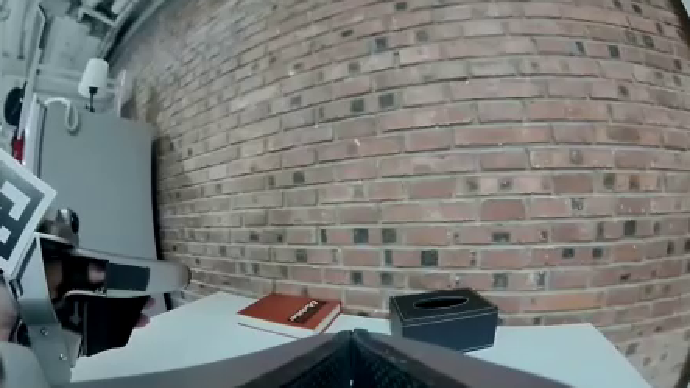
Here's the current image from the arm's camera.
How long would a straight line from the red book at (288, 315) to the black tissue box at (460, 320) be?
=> 15.9in
